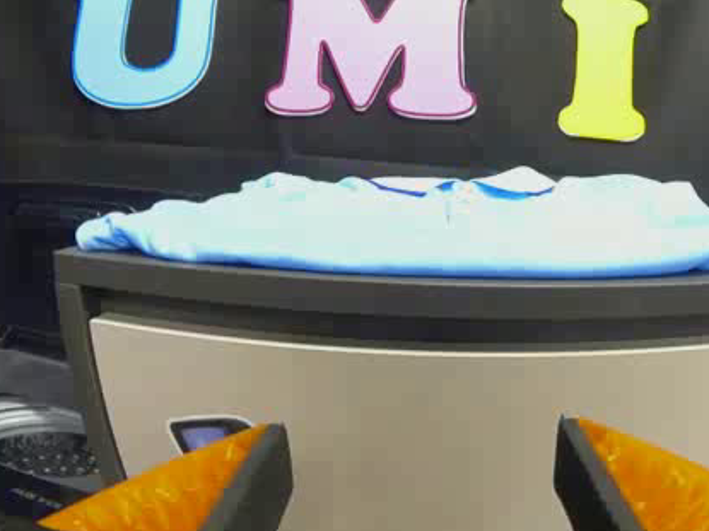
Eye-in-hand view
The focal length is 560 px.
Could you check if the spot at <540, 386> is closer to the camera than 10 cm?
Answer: no
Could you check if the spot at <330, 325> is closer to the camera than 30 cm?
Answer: yes
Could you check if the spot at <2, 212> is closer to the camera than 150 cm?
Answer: yes
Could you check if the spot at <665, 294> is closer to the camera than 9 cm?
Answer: no
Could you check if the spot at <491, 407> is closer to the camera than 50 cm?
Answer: yes
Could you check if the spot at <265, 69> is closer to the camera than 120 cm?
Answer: yes
